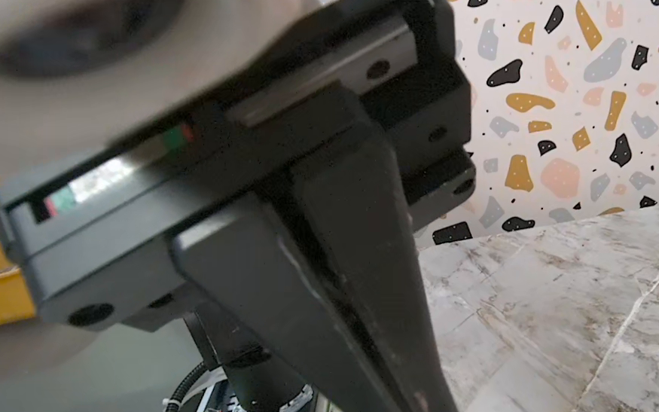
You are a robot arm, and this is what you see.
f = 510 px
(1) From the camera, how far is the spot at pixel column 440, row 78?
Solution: around 12.8 cm
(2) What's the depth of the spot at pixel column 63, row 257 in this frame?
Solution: around 10.8 cm
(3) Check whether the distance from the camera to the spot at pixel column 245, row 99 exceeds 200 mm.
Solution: no
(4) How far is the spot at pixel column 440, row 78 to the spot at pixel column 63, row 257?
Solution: around 8.6 cm
